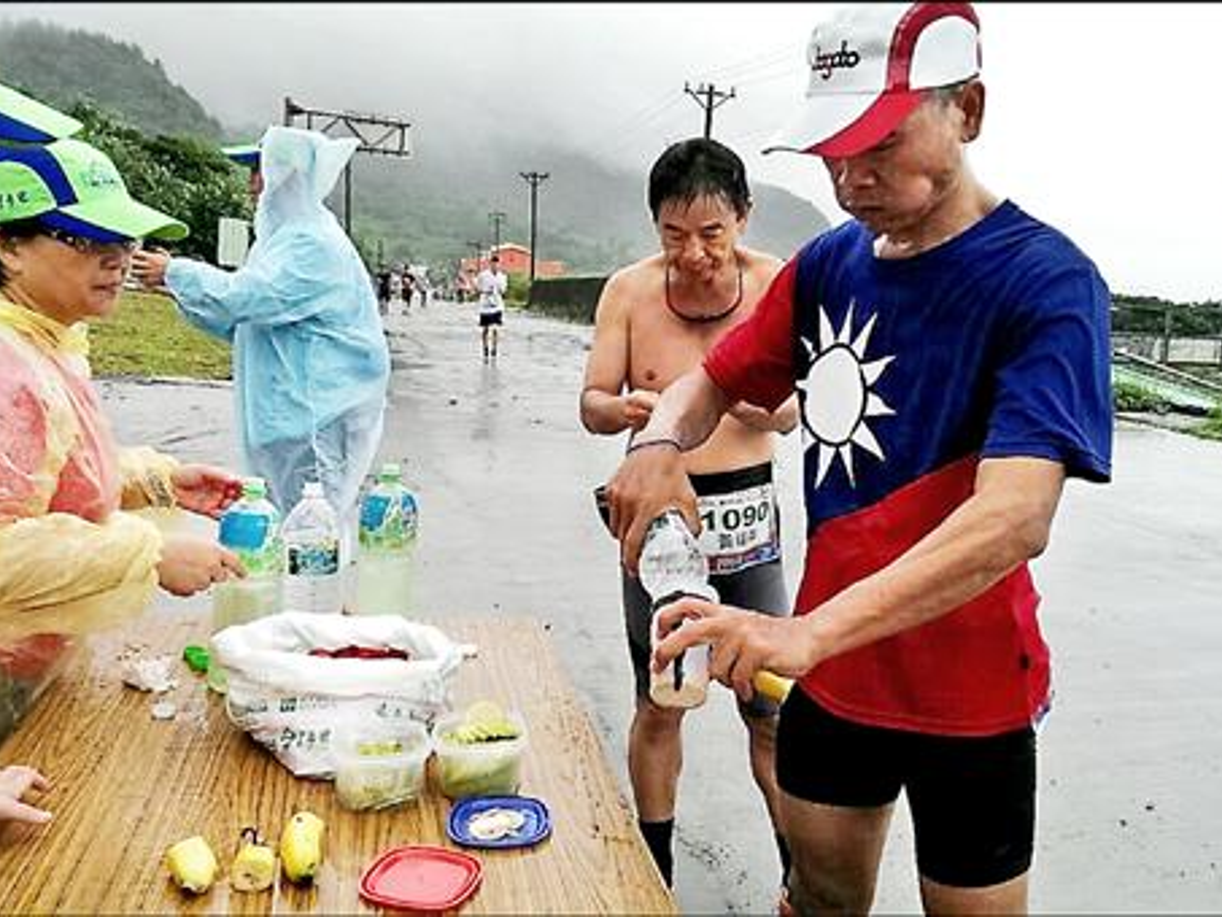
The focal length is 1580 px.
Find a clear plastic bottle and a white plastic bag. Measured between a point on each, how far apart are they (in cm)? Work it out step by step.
Clear plastic bottle: pixel (254, 556), depth ≈ 225.0 cm
White plastic bag: pixel (330, 686), depth ≈ 192.2 cm
Difference across the image ≈ 21.4 cm
Depth difference = 225.0 − 192.2 = 32.8 cm
Total distance = √(difference across the image² + depth difference²) = √(21.4² + 32.8²) = 39.2 cm
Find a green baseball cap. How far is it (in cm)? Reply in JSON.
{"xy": [66, 195], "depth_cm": 216.6}
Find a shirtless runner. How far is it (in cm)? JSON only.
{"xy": [721, 470], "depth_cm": 278.6}
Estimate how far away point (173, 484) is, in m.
2.516
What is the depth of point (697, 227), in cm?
270.6
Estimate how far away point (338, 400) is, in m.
3.907
